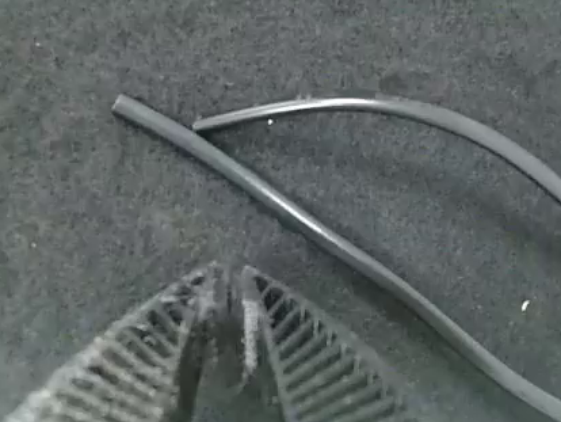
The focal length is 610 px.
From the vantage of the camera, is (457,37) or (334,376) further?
(457,37)

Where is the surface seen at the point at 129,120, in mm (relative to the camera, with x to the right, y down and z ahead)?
(-34, -20, 136)

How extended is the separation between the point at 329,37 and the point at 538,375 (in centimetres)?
9.6

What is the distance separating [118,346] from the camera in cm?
10.2

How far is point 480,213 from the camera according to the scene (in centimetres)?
14.9

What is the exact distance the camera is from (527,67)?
151mm

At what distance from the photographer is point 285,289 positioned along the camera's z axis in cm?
11.9

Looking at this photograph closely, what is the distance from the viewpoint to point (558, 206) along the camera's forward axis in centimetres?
15.3

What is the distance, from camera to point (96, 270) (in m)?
0.133

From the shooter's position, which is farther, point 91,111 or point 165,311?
point 91,111

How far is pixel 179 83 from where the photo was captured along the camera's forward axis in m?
0.138

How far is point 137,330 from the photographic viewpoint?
10.6cm

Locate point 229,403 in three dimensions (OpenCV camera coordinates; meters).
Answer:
(-0.011, 0.041, 0.133)

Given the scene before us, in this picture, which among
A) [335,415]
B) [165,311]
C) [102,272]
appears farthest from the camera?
[102,272]

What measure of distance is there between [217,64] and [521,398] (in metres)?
0.104

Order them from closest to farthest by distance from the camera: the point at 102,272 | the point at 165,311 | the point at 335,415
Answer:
the point at 335,415 → the point at 165,311 → the point at 102,272

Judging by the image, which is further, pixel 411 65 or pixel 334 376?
pixel 411 65

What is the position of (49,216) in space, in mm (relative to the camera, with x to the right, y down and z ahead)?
(-50, 1, 132)

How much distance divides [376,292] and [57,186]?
7.5cm

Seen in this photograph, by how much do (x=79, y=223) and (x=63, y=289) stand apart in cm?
1.5

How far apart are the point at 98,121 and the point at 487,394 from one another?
4.38 inches

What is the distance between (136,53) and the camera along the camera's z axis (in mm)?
136

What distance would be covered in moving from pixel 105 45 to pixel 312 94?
0.157ft
